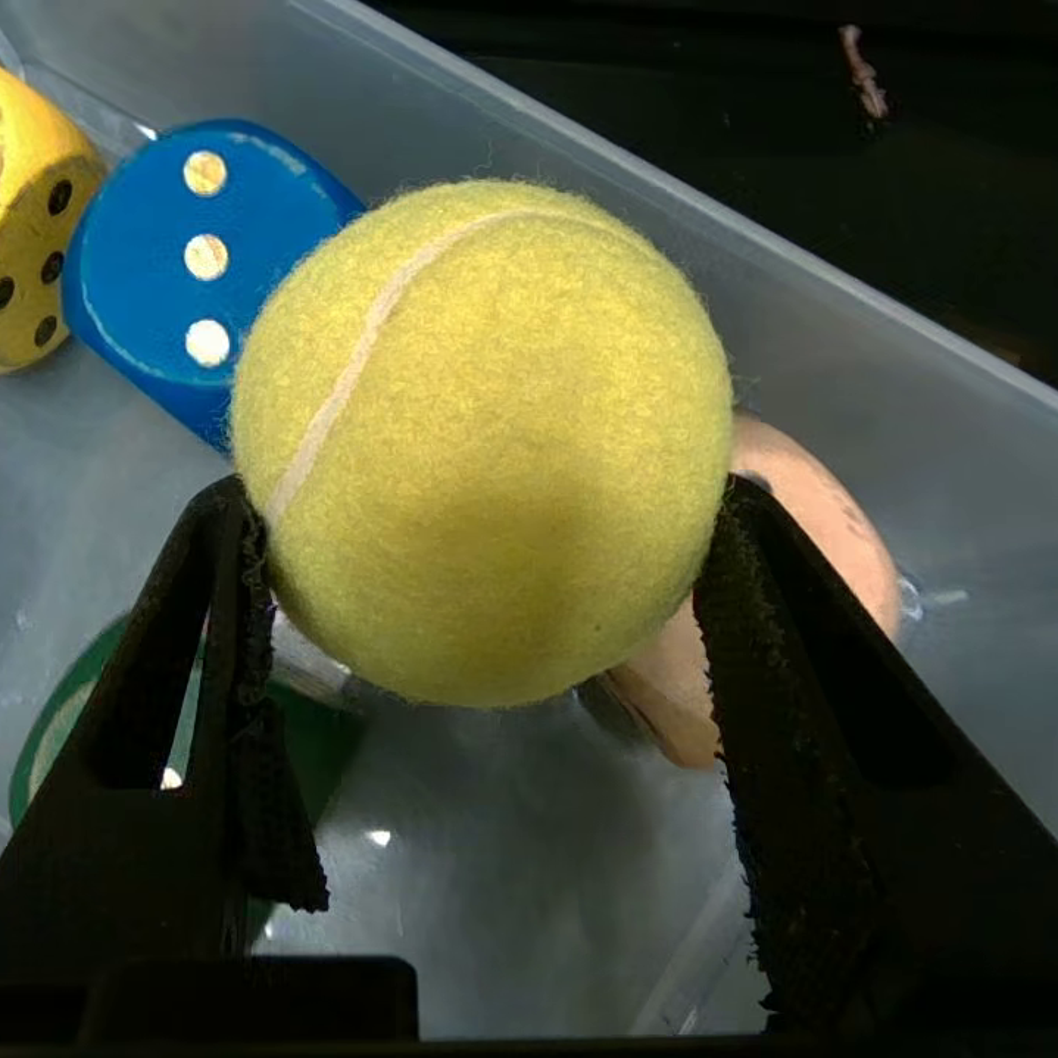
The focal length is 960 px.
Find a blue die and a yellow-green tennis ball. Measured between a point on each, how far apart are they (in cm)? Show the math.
Blue die: pixel (217, 206), depth ~ 16.7 cm
Yellow-green tennis ball: pixel (484, 378), depth ~ 8.8 cm
Offset across the image ~ 5.6 cm
Depth offset = 16.7 - 8.8 = 7.9 cm
Total distance = sqrt(offset across the image**2 + depth offset**2) = sqrt(5.6**2 + 7.9**2) = 9.7 cm
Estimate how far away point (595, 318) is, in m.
0.090
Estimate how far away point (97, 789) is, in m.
0.075
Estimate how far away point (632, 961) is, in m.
0.197
